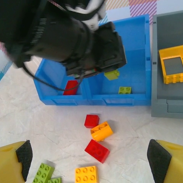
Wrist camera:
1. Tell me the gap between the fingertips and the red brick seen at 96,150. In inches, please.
My estimate: 10.3 in.
